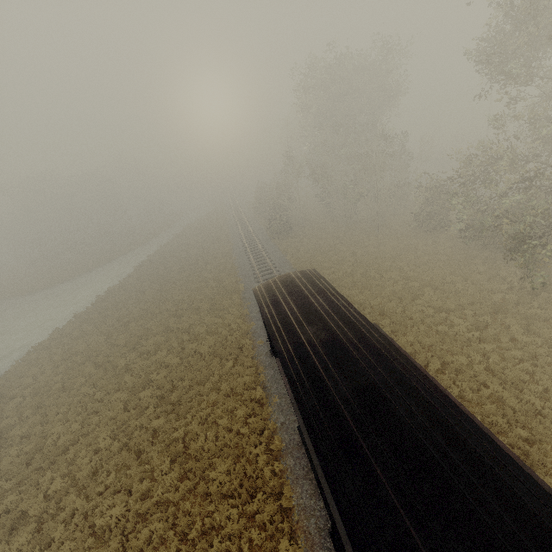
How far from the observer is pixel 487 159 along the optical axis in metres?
18.8

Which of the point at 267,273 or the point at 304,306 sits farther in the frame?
the point at 267,273

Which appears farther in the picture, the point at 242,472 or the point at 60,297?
the point at 60,297

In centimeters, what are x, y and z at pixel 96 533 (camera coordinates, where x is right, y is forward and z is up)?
(-705, 1082, -1009)

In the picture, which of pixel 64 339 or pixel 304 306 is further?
pixel 64 339

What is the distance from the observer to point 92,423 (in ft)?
52.2

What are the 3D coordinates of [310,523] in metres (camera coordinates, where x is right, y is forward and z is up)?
(1.15, 9.12, -8.20)

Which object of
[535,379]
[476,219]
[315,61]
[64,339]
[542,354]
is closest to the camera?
[535,379]

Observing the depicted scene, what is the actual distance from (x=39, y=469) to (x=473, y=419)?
1926 centimetres

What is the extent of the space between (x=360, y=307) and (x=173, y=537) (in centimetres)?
1509

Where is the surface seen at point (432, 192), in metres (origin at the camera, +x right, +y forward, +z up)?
(14.81, 26.11, 7.87)

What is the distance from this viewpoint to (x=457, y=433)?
19.0ft

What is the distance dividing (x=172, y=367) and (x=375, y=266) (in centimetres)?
1778

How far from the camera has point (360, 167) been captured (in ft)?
102

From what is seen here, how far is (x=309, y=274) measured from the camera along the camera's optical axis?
1384 cm

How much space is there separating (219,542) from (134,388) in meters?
10.9

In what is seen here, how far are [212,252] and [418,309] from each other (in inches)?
1102

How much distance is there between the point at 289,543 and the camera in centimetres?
880

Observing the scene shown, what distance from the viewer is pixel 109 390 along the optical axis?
1761 cm

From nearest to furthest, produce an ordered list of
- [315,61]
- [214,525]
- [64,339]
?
[214,525]
[64,339]
[315,61]

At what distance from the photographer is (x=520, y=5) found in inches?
477
